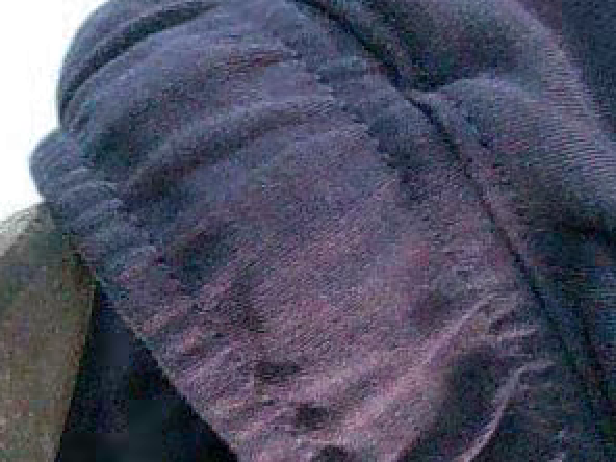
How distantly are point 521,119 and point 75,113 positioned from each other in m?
0.05

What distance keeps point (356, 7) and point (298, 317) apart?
3.7 cm

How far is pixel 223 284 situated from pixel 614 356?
4.3 centimetres

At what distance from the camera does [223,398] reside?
0.09m

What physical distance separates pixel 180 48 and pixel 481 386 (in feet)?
0.16

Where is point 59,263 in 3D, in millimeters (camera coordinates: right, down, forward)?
(-26, 3, 87)

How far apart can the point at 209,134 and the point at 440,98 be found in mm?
25

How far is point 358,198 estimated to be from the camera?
0.09 meters

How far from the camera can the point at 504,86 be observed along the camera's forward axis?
9.2 centimetres

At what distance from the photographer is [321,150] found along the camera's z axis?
8.7 cm

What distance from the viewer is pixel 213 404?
8.5 cm

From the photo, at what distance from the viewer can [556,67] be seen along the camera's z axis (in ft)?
0.32

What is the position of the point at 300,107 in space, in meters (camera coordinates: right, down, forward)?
(-0.001, -0.013, 0.089)

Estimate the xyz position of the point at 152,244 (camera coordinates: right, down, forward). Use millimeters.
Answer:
(-16, 1, 85)

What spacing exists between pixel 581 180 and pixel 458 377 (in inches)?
0.97

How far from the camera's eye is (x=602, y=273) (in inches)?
3.56

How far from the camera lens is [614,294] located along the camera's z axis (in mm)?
91

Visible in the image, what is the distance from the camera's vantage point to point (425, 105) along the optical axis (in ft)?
0.30
